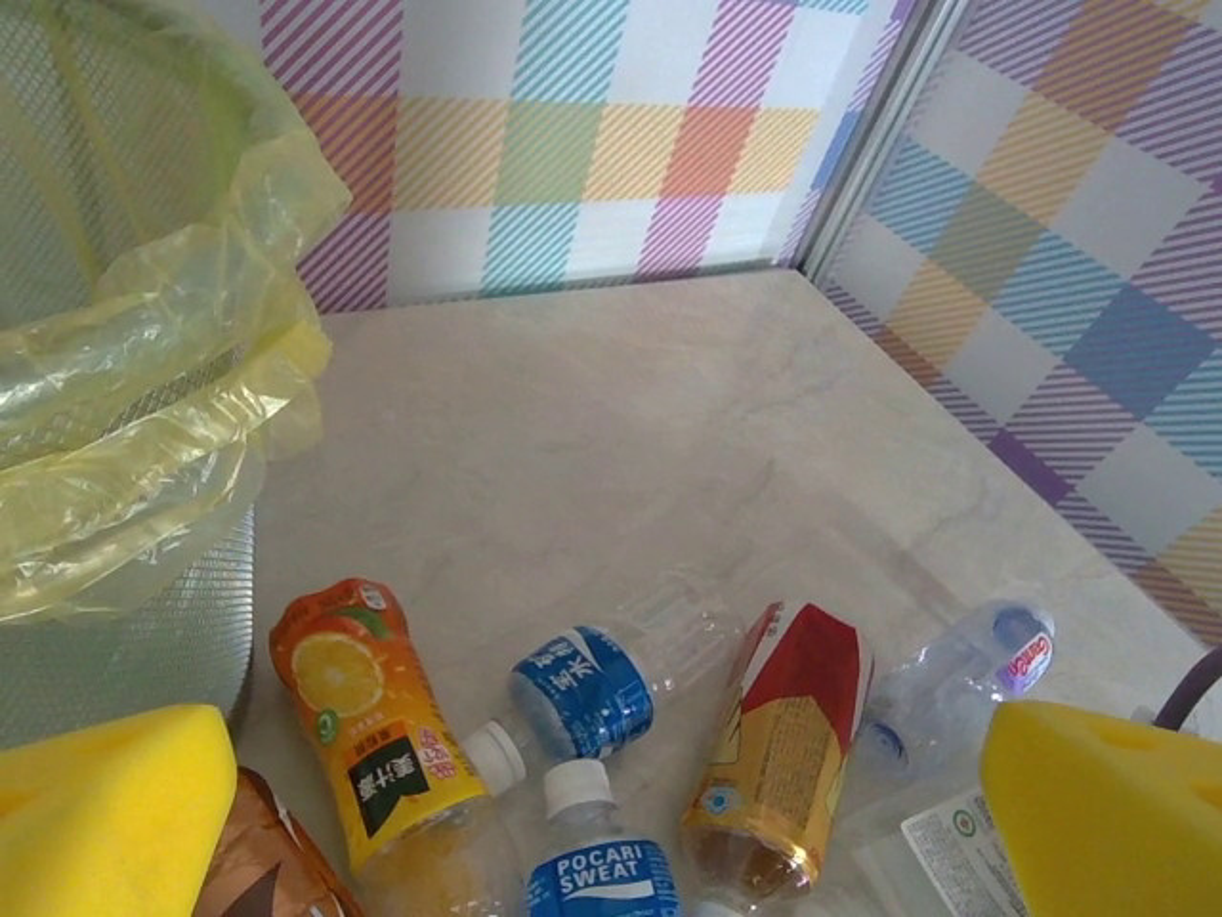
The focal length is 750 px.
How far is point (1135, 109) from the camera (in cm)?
61.6
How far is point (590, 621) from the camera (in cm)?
45.6
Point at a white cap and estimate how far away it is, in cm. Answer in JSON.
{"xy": [579, 782], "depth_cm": 34.1}
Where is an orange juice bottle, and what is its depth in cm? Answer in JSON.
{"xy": [430, 849], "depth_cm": 29.8}
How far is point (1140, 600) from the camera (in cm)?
60.4
